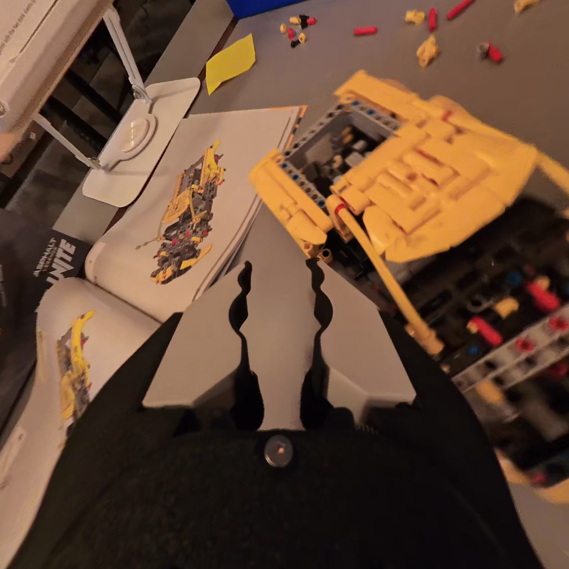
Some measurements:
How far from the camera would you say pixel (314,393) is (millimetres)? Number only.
160

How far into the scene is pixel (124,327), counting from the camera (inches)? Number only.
8.0

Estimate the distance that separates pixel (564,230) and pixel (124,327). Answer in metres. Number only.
0.280

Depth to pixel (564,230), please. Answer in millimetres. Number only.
101

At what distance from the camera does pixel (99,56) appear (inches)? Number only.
69.8

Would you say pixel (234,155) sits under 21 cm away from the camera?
no

